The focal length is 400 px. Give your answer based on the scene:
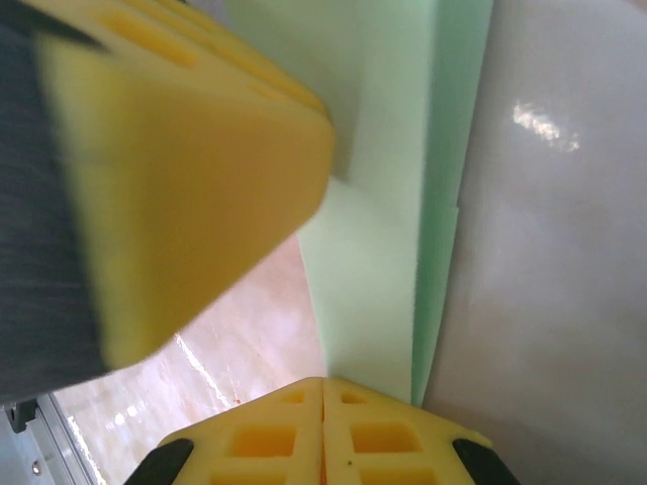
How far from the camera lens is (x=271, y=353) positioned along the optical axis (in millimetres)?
105

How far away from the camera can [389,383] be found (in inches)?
3.28

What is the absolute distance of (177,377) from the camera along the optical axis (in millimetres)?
139

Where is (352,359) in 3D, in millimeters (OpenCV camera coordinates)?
(6, 25, 88)

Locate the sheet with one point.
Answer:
(394,202)

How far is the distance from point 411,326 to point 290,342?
3.6 cm

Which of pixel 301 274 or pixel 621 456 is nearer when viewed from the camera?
pixel 621 456

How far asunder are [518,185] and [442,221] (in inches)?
0.54

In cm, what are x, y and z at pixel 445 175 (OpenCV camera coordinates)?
(2.1, -1.2, 6.9)

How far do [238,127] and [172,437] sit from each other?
0.053 m

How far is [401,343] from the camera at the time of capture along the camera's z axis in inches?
3.10

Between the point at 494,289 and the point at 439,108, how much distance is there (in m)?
0.032

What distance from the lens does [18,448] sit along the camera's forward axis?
292mm

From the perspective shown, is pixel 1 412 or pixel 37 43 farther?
pixel 1 412

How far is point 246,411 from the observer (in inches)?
2.89

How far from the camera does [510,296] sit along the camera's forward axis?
0.217 ft

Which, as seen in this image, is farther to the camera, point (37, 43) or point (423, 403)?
point (423, 403)

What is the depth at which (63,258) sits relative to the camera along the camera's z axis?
31mm
